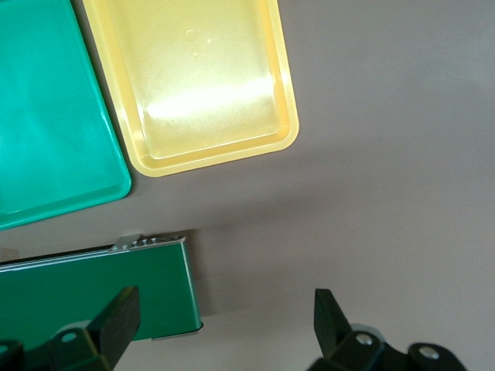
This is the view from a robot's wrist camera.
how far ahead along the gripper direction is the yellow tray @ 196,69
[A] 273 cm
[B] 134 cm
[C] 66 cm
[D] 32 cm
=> [D] 32 cm
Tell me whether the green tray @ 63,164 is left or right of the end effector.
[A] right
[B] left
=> [B] left
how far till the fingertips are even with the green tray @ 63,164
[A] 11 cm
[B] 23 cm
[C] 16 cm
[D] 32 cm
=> [D] 32 cm
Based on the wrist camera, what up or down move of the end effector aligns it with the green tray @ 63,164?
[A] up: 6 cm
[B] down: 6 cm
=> [A] up: 6 cm
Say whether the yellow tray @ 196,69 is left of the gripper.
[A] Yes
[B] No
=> [A] Yes
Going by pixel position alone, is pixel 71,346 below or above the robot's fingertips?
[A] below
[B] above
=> [A] below
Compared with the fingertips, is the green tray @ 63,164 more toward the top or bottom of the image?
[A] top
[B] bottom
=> [A] top
